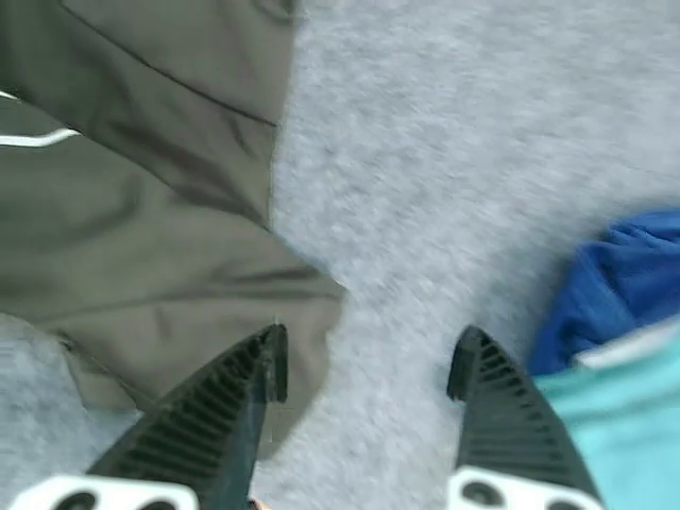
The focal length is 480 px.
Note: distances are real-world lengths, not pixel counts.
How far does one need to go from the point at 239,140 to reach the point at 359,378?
130mm

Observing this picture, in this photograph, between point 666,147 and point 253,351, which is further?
point 666,147

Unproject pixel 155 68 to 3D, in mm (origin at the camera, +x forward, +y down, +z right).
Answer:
(215, -80, -78)

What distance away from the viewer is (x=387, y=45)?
0.226m

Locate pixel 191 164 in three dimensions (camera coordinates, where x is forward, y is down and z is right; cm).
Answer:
(22.1, -3.9, -6.5)

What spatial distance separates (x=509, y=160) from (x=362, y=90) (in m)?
0.081

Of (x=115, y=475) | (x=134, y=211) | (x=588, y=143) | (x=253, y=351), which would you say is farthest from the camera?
(x=588, y=143)

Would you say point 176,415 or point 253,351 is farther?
point 253,351

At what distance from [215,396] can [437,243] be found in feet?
0.538

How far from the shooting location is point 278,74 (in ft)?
0.724

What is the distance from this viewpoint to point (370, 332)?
0.795 ft

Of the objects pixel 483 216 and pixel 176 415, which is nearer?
pixel 176 415

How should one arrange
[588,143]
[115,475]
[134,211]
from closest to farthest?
[115,475]
[134,211]
[588,143]

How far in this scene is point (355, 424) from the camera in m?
0.247

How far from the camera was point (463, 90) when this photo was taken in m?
0.233

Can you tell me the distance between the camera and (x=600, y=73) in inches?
9.53

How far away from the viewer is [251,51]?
218 mm

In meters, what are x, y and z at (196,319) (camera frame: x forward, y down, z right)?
(0.229, 0.033, -0.065)

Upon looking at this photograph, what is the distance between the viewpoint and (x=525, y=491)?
71 mm

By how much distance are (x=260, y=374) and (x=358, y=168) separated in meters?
0.140

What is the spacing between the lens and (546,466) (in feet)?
0.258

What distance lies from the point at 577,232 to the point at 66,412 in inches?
10.47

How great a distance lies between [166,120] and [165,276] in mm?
71
